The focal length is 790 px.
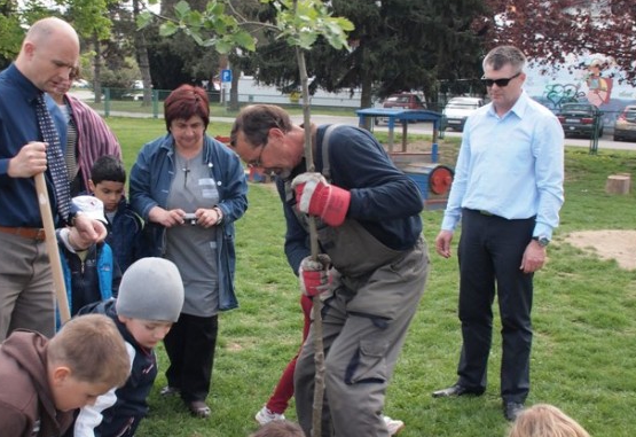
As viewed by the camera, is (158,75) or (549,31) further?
(158,75)

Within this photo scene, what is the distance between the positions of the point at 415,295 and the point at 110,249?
66.1 inches

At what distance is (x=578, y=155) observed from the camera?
67.4 ft

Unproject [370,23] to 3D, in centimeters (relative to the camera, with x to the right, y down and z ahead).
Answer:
(148, -550, 2244)

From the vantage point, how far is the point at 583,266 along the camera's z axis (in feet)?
28.4

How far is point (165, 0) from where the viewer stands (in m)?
42.8

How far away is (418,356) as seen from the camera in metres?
5.71

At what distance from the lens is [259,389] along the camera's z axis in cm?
500

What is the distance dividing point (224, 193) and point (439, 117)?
34.5ft

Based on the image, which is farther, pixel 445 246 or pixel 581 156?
pixel 581 156

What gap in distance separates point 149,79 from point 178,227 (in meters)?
41.6

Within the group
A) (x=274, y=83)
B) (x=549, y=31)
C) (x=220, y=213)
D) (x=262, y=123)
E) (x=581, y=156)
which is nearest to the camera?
(x=262, y=123)

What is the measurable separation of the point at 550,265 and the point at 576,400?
12.7 feet

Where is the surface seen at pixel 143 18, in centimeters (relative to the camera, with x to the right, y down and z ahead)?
(-59, -67, 266)

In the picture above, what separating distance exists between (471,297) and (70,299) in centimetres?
235

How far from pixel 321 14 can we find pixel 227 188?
1856 mm

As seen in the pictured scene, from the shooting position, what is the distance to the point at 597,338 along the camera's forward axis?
6.21m

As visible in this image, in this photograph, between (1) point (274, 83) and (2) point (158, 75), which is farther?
(2) point (158, 75)

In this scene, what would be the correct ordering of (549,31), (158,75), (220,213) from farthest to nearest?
1. (158,75)
2. (549,31)
3. (220,213)

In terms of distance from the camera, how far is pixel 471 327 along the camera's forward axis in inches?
191

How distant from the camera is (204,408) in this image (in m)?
4.53

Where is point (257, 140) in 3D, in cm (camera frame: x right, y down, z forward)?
(-25, -32, 322)

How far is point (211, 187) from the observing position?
450 centimetres
